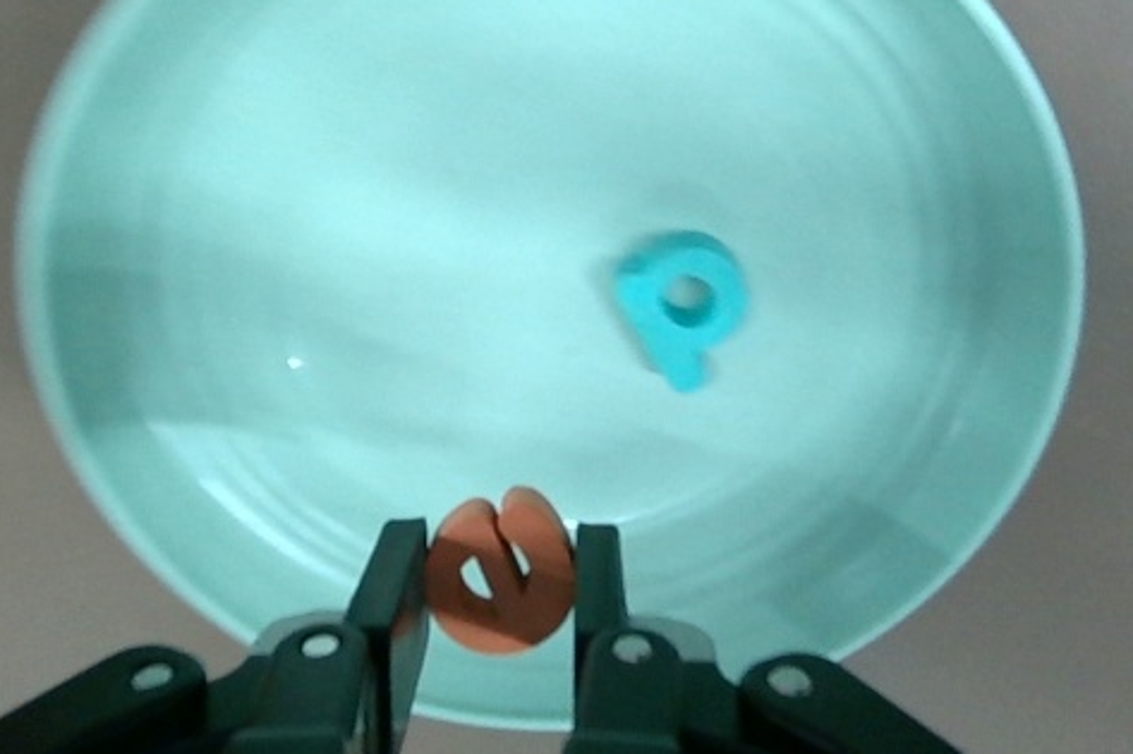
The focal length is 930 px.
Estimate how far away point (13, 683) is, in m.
0.251
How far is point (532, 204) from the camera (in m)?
0.186
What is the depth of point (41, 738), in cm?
9.9
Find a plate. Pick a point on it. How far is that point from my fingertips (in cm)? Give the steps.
Where the fingertips would meet: pixel (505, 580), depth ≈ 16.4 cm
Plate: pixel (482, 61), depth ≈ 17.3 cm
Ahead = object depth - fingertip depth = 17.3 - 16.4 = 0.9 cm
Right of the fingertips ≈ -0.5 cm
Down from the fingertips ≈ -9.4 cm
Distance = √(ahead² + right² + down²) = √(0.9² + (-0.5)² + (-9.4)²) = 9.5 cm
